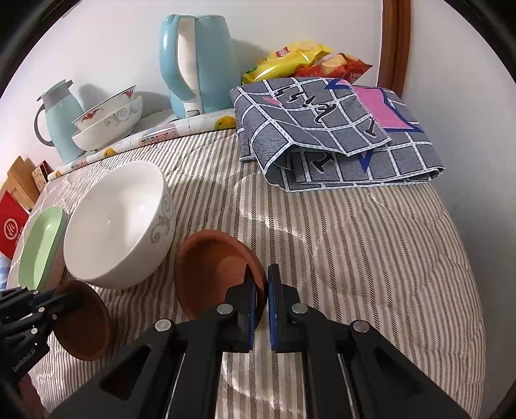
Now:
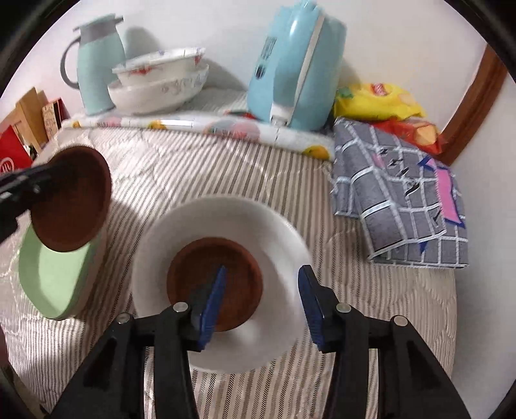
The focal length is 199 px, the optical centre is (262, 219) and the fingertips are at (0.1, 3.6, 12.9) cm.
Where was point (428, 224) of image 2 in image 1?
[361, 137]
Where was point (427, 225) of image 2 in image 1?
[359, 139]
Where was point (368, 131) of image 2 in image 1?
[262, 84]
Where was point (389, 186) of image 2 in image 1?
[285, 113]
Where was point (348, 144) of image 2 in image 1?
[236, 100]
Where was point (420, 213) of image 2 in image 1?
[345, 130]
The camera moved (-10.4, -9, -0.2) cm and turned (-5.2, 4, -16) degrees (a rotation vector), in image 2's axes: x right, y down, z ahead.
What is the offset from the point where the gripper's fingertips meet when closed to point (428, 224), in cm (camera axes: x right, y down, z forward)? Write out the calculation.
Match in image 1: (361, 137)
Lens distortion: too large to triangulate
Depth by eye: about 20.6 cm
Right of the camera: about 23.3 cm
Down from the camera: about 0.7 cm
Offset = (right, down, depth) - fingertips = (23.3, 0.7, 20.6) - (0.1, 3.6, 12.9) = (23.2, -2.9, 7.7) cm
Is that point where the fingertips would close? no
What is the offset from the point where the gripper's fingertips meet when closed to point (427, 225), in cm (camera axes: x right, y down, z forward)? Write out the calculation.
Match in image 1: (359, 139)
Lens distortion: too large to triangulate
Depth by eye: about 20.5 cm
Right of the camera: about 22.9 cm
Down from the camera: about 0.9 cm
Offset = (right, down, depth) - fingertips = (22.9, 0.9, 20.5) - (0.1, 3.6, 12.9) = (22.8, -2.7, 7.6) cm
Is that point where the fingertips would close? no
